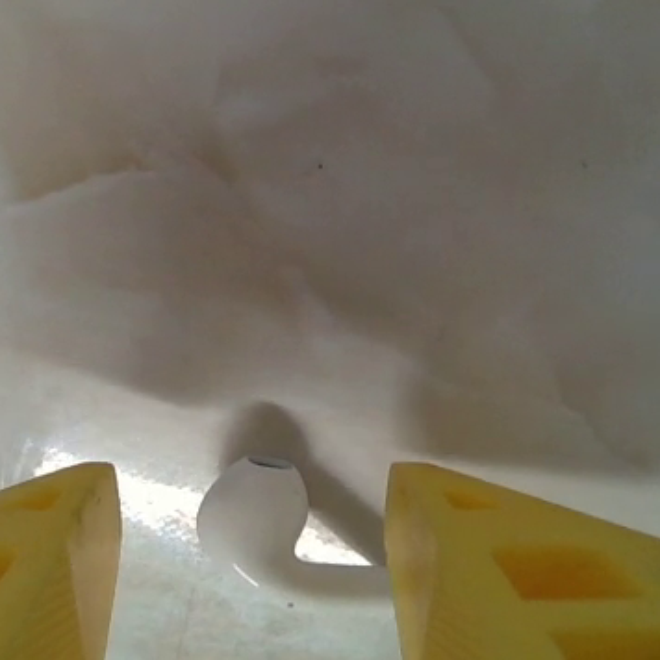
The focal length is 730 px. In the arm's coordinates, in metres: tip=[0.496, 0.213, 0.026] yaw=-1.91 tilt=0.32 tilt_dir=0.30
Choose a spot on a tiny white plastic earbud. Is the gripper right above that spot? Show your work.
Tiny white plastic earbud: at (253, 518)
Going straight down, the gripper lands at: (266, 459)
Gap right in the image ≈ -0.001 m
Gap up in the image ≈ -0.008 m
Image right, in the arm's axes = (cos(yaw), sin(yaw)) = (cos(-1.91), sin(-1.91)) = (-0.333, -0.943)
Image up, in the arm's axes = (-sin(yaw), cos(yaw)) = (0.943, -0.333)
Move = gap right × image right + gap up × image up = -0.001 × (-0.333, -0.943) + (-0.008) × (0.943, -0.333) = (-0.007, 0.004) m
New position = tip + move = (0.496, 0.213) + (-0.007, 0.004) = (0.489, 0.217) m
Distance to move = √((-0.007)² + 0.004²) = 0.008 m
Lined up (within 0.02 m)? 0.008 < 0.02, so yes
